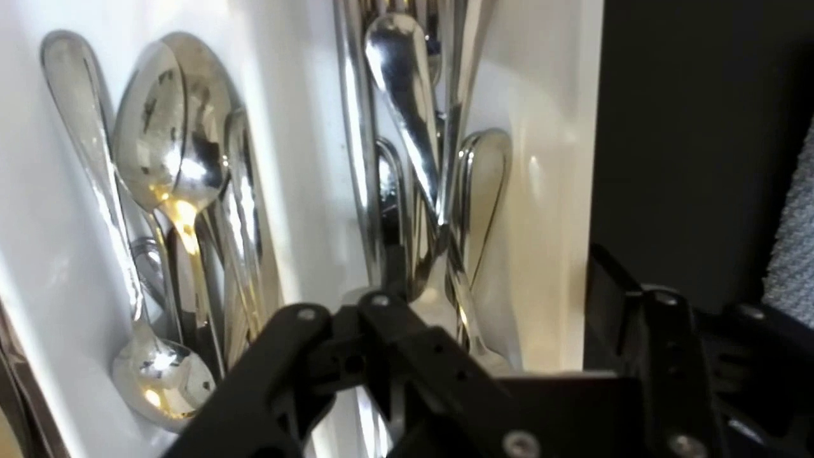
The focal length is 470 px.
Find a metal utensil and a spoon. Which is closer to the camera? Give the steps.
Metal utensil: at (484, 154), depth ≈ 16.4 cm
Spoon: at (162, 377), depth ≈ 18.6 cm
Comparison: 16.4 < 18.6
Closer: metal utensil
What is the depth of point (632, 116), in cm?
18.0
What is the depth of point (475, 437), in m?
0.07
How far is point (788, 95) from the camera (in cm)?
17.7
